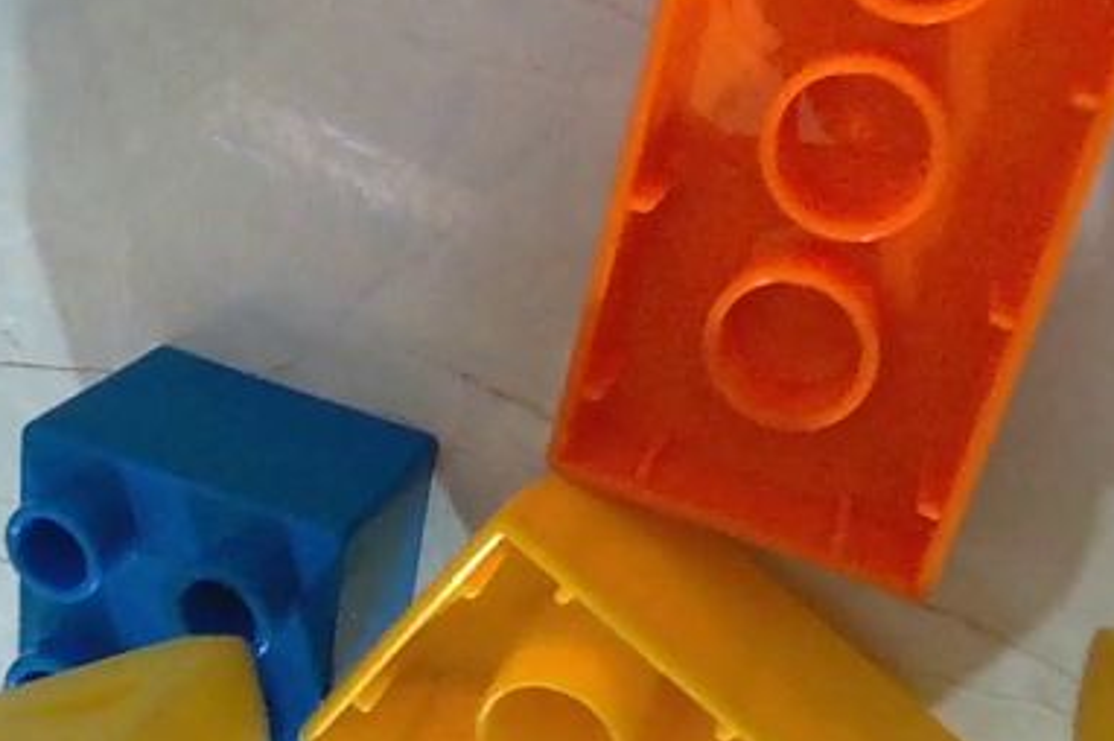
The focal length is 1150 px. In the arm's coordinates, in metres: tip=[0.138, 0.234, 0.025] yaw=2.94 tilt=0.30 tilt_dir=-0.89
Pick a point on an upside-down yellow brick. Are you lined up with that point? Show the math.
Upside-down yellow brick: pixel (692, 739)
Spot straight below the gripper: (666, 693)
Error right in the picture ≈ 0.002 m
Error up in the picture ≈ -0.004 m
Picture right, in the arm's axes = (cos(yaw), sin(yaw)) = (cos(2.94), sin(2.94)) = (-0.980, 0.200)
Picture up, in the arm's axes = (-sin(yaw), cos(yaw)) = (-0.200, -0.980)
Move = error right × picture right + error up × picture up = 0.002 × (-0.980, 0.200) + (-0.004) × (-0.200, -0.980) = (-0.001, 0.004) m
New position = tip + move = (0.138, 0.234) + (-0.001, 0.004) = (0.137, 0.238) m
Length of the move = √((-0.001)² + 0.004²) = 0.004 m
Lined up (within 0.02 m)? 0.004 < 0.02, so yes
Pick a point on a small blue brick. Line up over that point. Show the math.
Small blue brick: pixel (223, 514)
Spot straight below the gripper: (666, 693)
Error right in the picture ≈ -0.039 m
Error up in the picture ≈ 0.012 m
Picture right, in the arm's axes = (cos(yaw), sin(yaw)) = (cos(2.94), sin(2.94)) = (-0.980, 0.200)
Picture up, in the arm's axes = (-sin(yaw), cos(yaw)) = (-0.200, -0.980)
Move = error right × picture right + error up × picture up = -0.039 × (-0.980, 0.200) + 0.012 × (-0.200, -0.980) = (0.036, -0.020) m
New position = tip + move = (0.138, 0.234) + (0.036, -0.020) = (0.174, 0.214) m
Length of the move = √(0.036² + (-0.020)²) = 0.041 m
Lined up to begin with (within 0.02 m)? 0.041 ≥ 0.02, so no
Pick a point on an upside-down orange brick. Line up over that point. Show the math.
Upside-down orange brick: pixel (908, 97)
Spot straight below the gripper: (666, 693)
Error right in the picture ≈ 0.017 m
Error up in the picture ≈ 0.048 m
Picture right, in the arm's axes = (cos(yaw), sin(yaw)) = (cos(2.94), sin(2.94)) = (-0.980, 0.200)
Picture up, in the arm's axes = (-sin(yaw), cos(yaw)) = (-0.200, -0.980)
Move = error right × picture right + error up × picture up = 0.017 × (-0.980, 0.200) + 0.048 × (-0.200, -0.980) = (-0.026, -0.044) m
New position = tip + move = (0.138, 0.234) + (-0.026, -0.044) = (0.112, 0.190) m
Length of the move = √((-0.026)² + (-0.044)²) = 0.051 m
Lined up to begin with (within 0.02 m)? 0.051 ≥ 0.02, so no
